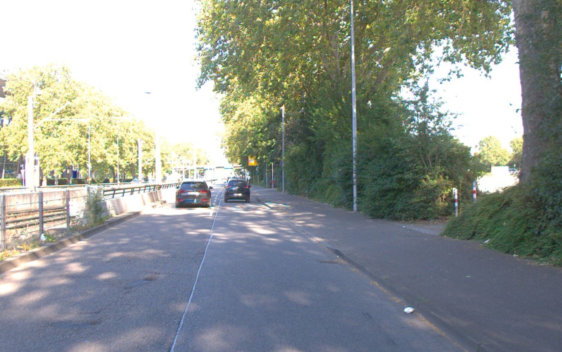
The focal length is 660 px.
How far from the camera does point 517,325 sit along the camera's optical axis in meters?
6.55

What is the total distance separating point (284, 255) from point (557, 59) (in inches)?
248

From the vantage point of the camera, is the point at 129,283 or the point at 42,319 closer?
the point at 42,319

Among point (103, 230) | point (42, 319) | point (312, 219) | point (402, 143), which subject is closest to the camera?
point (42, 319)

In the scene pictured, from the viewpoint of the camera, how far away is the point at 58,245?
14.1 meters

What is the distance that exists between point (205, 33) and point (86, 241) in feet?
61.2

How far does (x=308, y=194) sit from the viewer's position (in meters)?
43.0

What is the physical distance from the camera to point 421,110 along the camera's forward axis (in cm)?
1894

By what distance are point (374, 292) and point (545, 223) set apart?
11.5 ft

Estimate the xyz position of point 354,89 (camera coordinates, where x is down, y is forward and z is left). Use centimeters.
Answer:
(-406, 3249, -364)

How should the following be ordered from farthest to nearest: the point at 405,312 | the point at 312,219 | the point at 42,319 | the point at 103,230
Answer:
the point at 312,219
the point at 103,230
the point at 405,312
the point at 42,319

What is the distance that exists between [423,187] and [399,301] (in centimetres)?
1182

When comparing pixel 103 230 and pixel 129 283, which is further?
pixel 103 230

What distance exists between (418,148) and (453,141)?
1380mm

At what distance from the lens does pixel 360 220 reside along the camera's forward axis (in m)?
22.8

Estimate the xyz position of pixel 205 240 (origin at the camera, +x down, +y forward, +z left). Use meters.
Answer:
(1.59, 16.82, 1.95)

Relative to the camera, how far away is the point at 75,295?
8620 millimetres

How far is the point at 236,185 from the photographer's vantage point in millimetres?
42291

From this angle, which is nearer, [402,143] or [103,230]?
[103,230]

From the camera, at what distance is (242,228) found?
2097 cm

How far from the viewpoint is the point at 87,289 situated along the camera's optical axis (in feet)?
29.5

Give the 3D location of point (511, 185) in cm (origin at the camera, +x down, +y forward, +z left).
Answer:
(18, 1367, -472)

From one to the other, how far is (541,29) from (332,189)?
2168 centimetres
